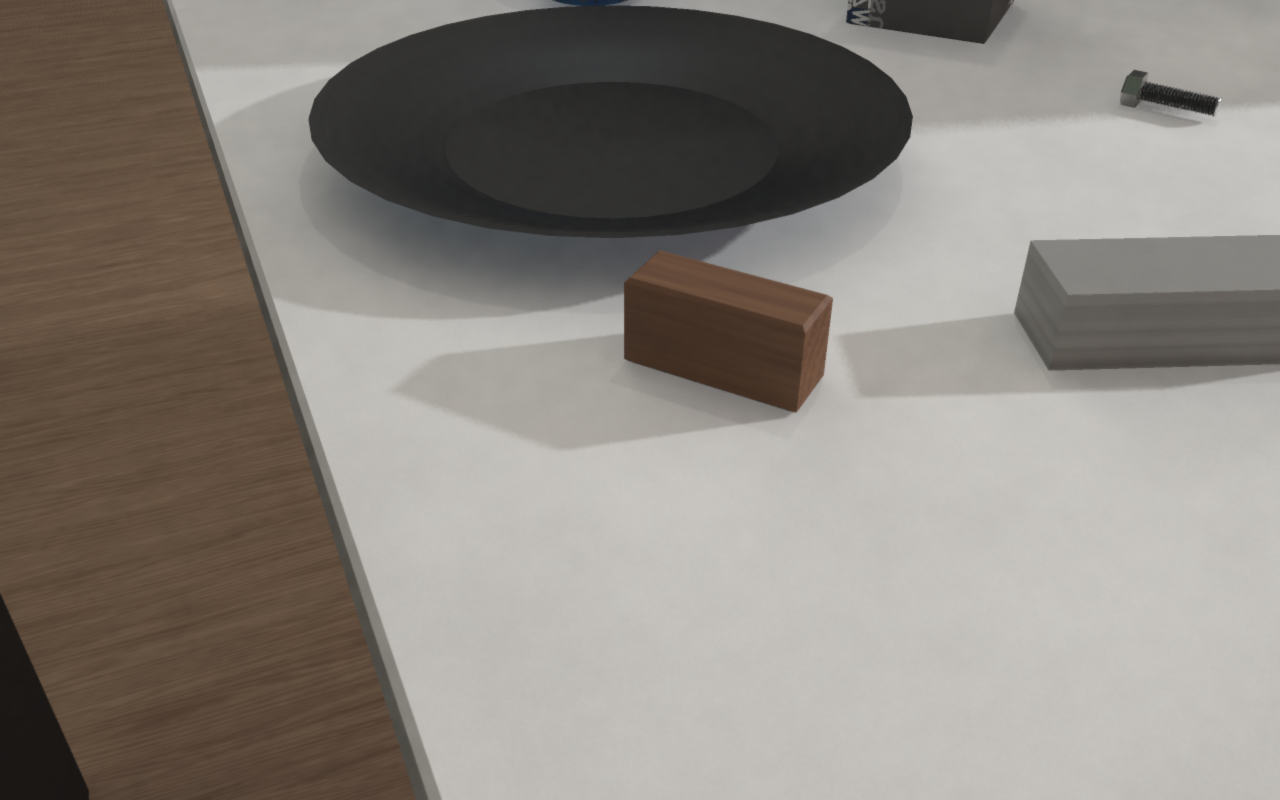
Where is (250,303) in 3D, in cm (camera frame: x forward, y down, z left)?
(183.0, -15.3, 61.6)

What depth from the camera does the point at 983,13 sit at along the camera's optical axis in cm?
51.8

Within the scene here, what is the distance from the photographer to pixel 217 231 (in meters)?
2.024

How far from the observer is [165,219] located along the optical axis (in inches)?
81.08

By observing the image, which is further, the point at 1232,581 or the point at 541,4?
the point at 541,4

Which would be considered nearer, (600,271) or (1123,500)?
(1123,500)

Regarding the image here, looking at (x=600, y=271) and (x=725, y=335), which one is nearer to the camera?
(x=725, y=335)

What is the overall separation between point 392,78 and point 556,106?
0.063 m

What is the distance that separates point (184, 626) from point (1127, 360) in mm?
1183

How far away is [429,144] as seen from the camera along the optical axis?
41.7 centimetres

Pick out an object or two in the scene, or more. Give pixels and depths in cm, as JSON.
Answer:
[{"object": "bolt", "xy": [1165, 95], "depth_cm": 45.6}]

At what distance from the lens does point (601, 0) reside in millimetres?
562

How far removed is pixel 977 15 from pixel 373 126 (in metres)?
0.279

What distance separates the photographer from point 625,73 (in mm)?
476

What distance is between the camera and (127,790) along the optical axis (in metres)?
1.107

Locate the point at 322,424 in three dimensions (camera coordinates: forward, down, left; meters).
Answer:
(0.292, 0.006, 0.080)

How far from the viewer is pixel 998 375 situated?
31.2 cm

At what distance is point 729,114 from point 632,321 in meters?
0.170
